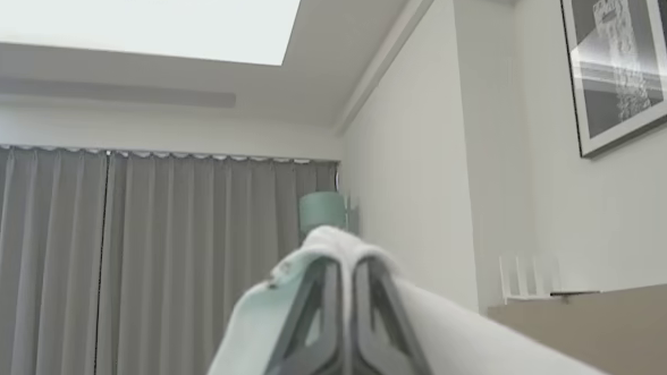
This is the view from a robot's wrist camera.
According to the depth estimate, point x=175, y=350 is 3.34 m from the camera.
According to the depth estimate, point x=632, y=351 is 1.23 m from the camera.
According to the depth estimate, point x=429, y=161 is 2.40 m from the camera.
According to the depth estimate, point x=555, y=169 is 1.97 m from the camera.
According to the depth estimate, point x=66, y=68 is 3.17 m from the camera.
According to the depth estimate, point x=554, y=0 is 2.04 m from the camera.
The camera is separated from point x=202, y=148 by 3.69 m.
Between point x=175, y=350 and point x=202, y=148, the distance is 1.31 m.
